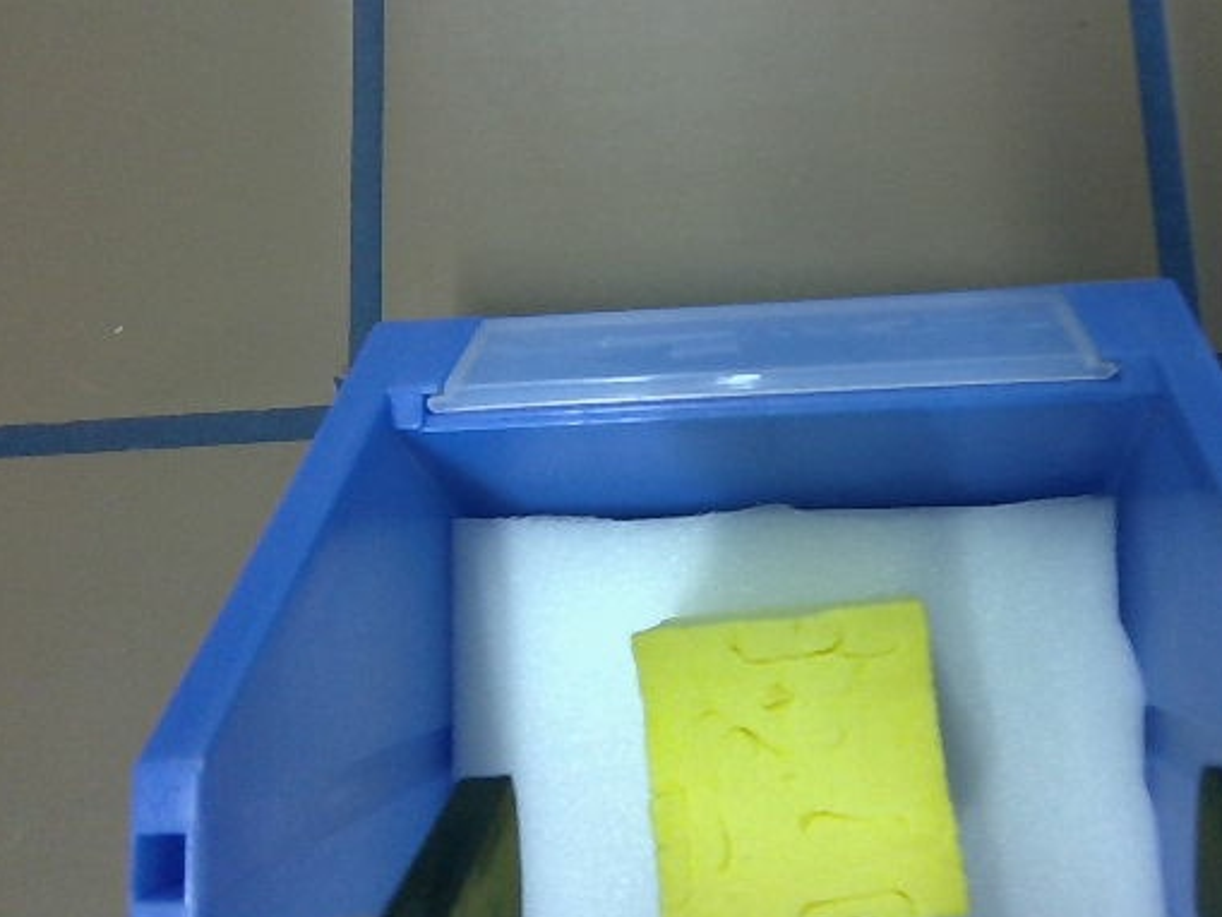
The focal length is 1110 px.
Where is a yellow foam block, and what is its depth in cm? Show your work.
Location: (800, 812)
Opposite edges: (652, 787), (941, 757)
Size in the image = sqrt((941 - 652)^2 + (787 - 757)^2) = 291 px
Physical size ≈ 5.6 cm
Depth = focal length * physical size / size in the image = 1110 * 5.6 / 291 = 21.4 cm
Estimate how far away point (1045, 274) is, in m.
0.320
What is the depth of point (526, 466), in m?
0.272
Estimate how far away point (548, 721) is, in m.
0.278
